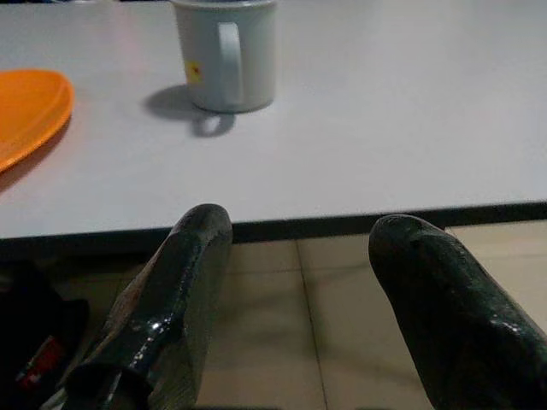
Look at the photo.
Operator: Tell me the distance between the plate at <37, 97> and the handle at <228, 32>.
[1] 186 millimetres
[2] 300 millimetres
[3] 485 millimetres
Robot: 1
